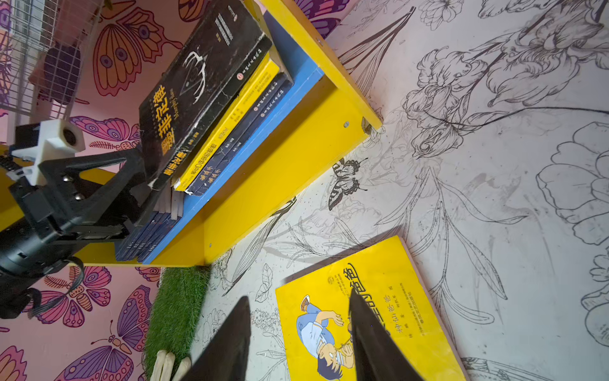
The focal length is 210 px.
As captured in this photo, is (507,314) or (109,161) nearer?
(507,314)

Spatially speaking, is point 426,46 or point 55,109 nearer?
point 426,46

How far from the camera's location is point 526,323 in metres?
0.178

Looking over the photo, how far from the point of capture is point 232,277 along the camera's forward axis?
18.32 inches

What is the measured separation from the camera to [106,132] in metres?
0.570

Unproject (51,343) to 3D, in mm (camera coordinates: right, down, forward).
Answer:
(-646, 386, 559)

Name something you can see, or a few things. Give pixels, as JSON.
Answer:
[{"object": "bright yellow cartoon book", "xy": [378, 306]}]

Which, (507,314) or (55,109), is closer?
(507,314)

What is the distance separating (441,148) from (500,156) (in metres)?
0.053

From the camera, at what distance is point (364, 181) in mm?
311

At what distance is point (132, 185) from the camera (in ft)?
0.917

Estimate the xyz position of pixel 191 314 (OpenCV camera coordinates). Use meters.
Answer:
(-0.246, 0.275, 0.490)

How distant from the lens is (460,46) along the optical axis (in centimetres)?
26.8

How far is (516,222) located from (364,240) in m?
0.149

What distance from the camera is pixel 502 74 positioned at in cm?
23.1

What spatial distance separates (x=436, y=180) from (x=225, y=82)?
252 millimetres

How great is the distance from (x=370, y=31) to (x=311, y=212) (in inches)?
12.19

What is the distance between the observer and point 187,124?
0.240 m
